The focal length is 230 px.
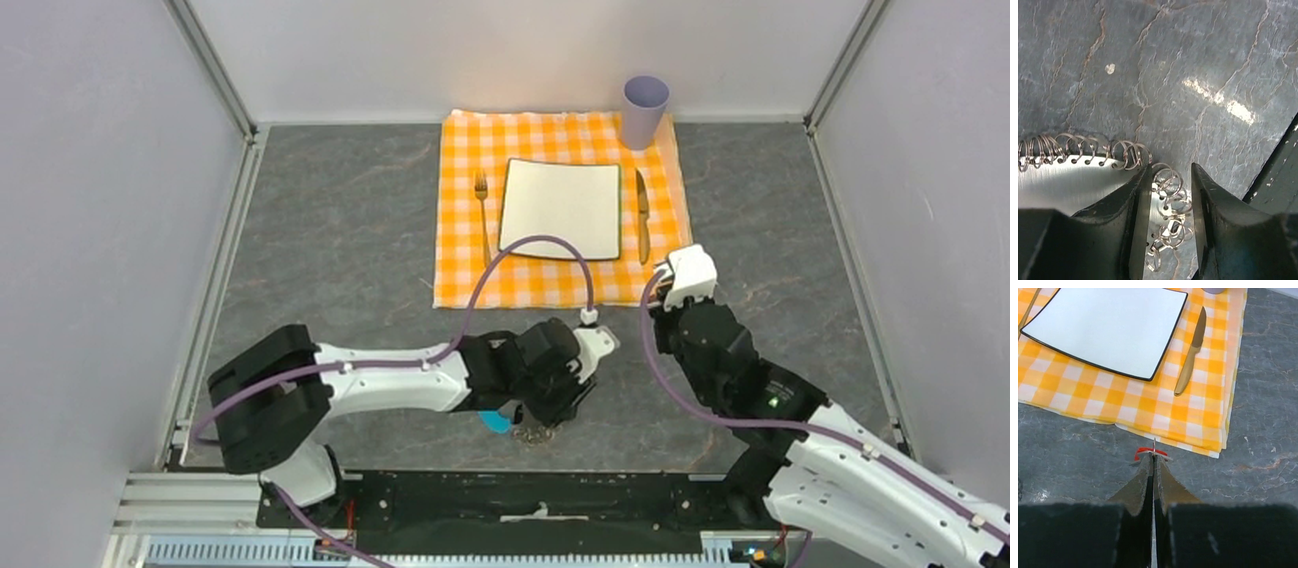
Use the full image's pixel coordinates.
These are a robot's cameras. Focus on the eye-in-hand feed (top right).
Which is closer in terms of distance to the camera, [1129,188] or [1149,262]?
[1129,188]

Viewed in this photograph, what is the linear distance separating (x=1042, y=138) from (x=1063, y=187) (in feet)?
0.13

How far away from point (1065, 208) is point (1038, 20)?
0.441ft

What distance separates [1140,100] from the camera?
171 millimetres

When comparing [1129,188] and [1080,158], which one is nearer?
[1129,188]

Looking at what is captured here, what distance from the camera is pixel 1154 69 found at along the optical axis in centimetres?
16.8

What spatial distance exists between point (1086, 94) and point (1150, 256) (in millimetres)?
146

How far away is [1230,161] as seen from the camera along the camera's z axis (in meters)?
0.19

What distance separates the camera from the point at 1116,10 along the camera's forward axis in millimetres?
157

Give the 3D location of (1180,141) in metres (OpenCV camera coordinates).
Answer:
(0.018, 0.002, 0.181)

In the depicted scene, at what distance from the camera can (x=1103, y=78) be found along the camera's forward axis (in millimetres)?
165

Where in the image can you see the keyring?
[1168,207]

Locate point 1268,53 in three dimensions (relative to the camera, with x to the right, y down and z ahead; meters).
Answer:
(0.088, -0.069, 0.175)

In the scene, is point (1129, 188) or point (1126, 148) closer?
point (1129, 188)

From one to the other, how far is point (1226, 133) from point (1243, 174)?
4.0cm

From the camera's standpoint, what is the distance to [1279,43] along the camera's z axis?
0.17 meters

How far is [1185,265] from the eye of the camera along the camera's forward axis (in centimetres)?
20.5

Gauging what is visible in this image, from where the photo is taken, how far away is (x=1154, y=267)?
0.20 metres
